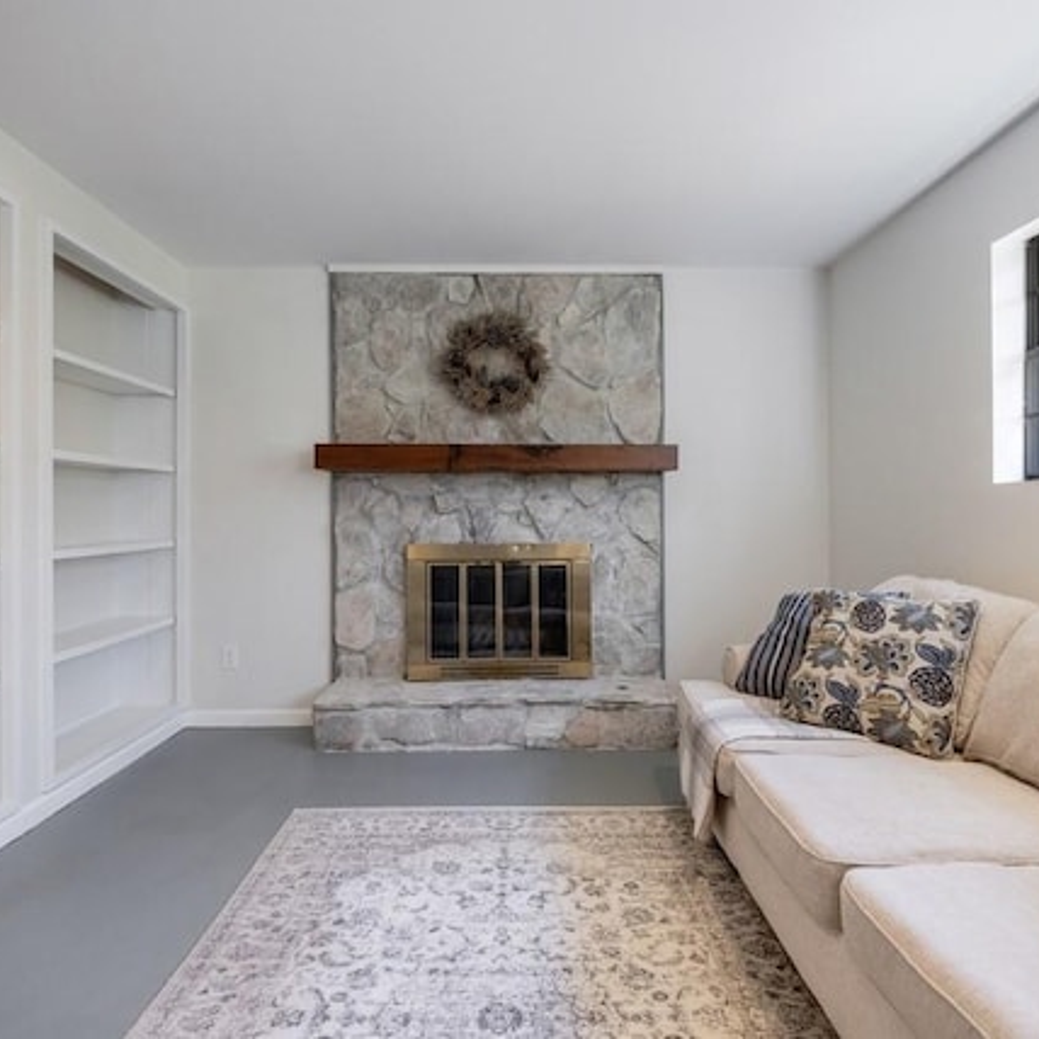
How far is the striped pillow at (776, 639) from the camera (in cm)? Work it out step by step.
Endpoints: (803, 591), (756, 696)
Real span: about 40.8 cm
Span in the image = sqrt((803 - 756)^2 + (696 - 591)^2) = 115 px
Focal length: about 680 px
Depth = focal length * real span / span in the image = 680 * 40.8 / 115 = 241.3 cm
